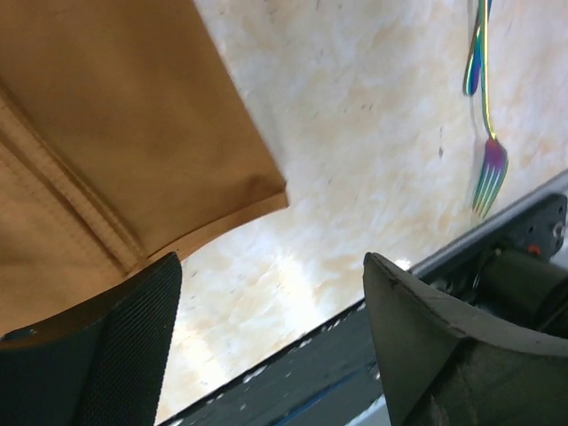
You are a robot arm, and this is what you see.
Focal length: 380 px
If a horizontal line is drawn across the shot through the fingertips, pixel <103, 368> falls below it.
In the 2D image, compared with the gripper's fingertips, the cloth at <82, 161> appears higher.
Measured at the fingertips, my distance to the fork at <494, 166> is 222 mm.
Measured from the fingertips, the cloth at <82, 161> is 97 mm away.
